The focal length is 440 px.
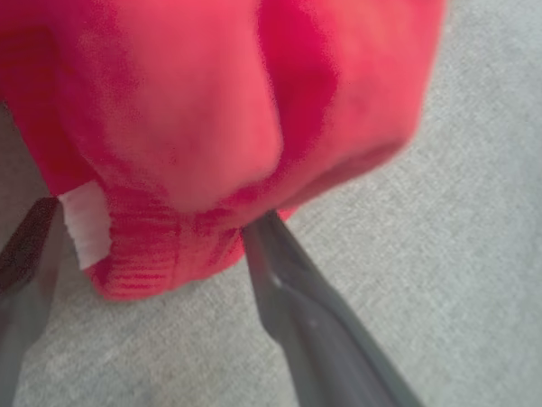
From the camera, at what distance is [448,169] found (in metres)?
0.197

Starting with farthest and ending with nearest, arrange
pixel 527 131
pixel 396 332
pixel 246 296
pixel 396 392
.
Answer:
1. pixel 527 131
2. pixel 396 332
3. pixel 246 296
4. pixel 396 392

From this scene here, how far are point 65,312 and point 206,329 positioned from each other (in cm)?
3.6

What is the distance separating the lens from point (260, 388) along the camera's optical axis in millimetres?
123

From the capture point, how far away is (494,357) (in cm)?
17.2

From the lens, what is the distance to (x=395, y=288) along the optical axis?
159mm

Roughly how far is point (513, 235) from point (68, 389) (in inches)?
6.92

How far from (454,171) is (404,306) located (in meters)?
0.067

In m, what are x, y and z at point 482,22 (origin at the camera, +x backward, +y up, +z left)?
(-0.266, 0.100, -0.114)

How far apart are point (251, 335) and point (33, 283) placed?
0.065 metres

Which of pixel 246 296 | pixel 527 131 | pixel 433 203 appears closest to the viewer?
pixel 246 296

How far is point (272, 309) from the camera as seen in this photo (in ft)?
0.283

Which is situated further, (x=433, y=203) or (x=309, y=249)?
(x=433, y=203)

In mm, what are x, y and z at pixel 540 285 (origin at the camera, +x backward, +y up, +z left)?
(-200, -30, -100)

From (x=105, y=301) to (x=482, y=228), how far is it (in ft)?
0.480

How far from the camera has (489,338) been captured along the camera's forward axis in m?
0.174

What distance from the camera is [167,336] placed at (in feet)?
0.373

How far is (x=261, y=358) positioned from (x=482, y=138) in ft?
0.486

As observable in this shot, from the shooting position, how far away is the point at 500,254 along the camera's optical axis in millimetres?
194

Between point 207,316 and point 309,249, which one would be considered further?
point 309,249

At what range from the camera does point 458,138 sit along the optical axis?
0.208 metres

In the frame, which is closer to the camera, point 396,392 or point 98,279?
point 396,392

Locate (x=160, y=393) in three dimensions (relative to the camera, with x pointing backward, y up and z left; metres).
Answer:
(-0.108, -0.045, 0.026)
